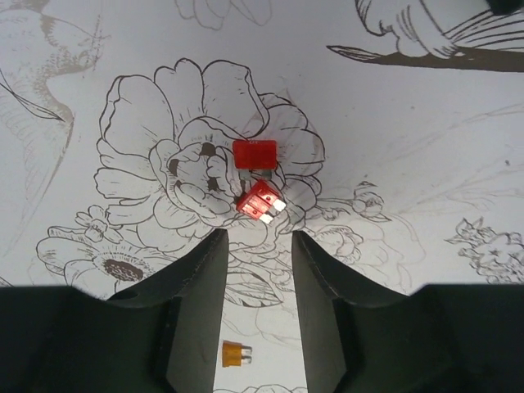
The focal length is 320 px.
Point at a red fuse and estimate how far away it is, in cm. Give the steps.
Position in the image: (263, 198)
Edges: (249, 216), (275, 190)
Apparent size = √((275 - 249)² + (216 - 190)²) = 37 px
Real size ≈ 1.8 cm
Distance from the camera = focal length × real size / apparent size = 320 × 1.8 / 37 = 15.6 cm
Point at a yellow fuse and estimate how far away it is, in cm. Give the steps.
Position in the image: (235, 354)
Edges: (222, 354), (250, 354)
Apparent size = 250 - 222 = 28 px
Real size ≈ 1.9 cm
Distance from the camera = focal length × real size / apparent size = 320 × 1.9 / 28 = 21.7 cm
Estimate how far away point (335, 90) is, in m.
0.129
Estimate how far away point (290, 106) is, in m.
0.133
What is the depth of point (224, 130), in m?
0.140
